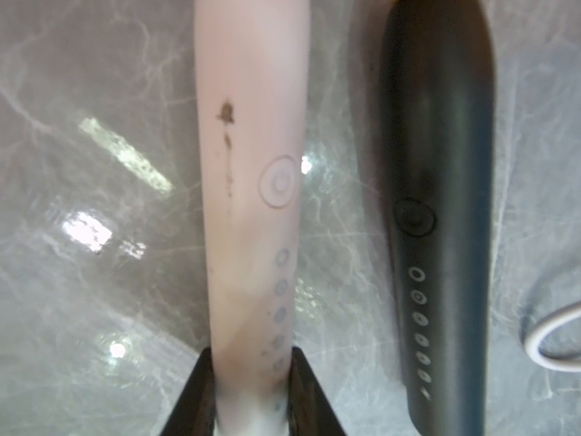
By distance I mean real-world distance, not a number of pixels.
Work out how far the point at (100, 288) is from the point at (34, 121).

5 cm.

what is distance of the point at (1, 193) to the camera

6 cm.

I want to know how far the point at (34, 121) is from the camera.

6 cm.

